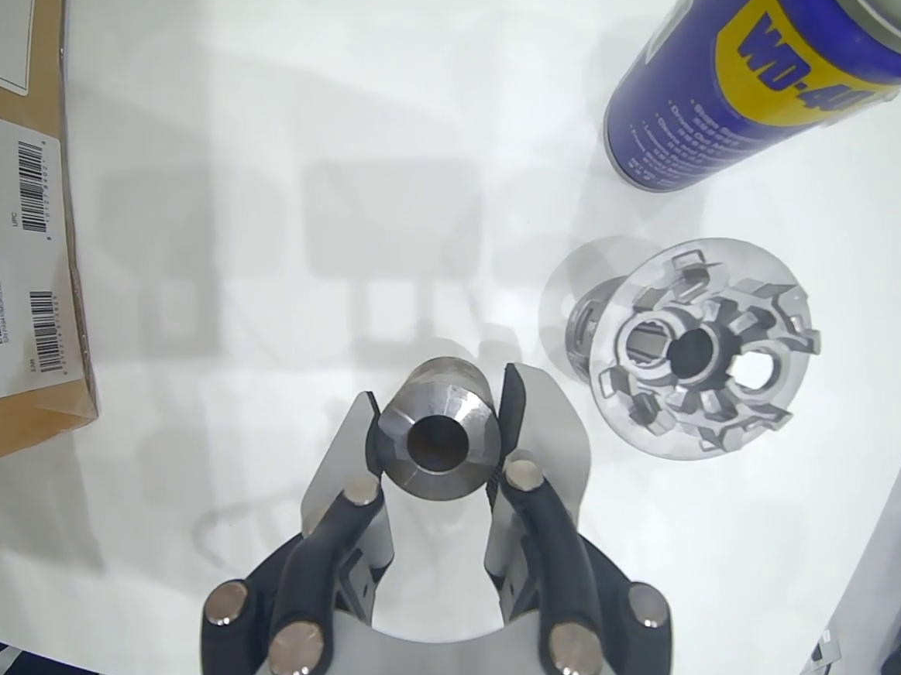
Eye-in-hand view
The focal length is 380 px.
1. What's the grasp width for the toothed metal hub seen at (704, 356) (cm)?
5.6 cm
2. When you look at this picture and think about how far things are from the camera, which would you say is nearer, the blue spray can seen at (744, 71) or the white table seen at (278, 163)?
the blue spray can
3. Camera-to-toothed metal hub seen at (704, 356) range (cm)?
10.1 cm
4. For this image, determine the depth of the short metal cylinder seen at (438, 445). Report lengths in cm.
10.3 cm
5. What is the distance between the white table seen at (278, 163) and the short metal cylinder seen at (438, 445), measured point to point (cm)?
12.4 cm
